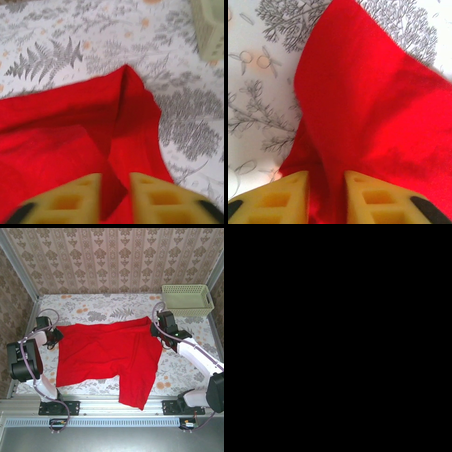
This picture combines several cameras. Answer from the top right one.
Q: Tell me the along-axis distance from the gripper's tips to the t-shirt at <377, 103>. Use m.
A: 0.041
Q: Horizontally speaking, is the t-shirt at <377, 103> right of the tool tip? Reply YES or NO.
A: YES
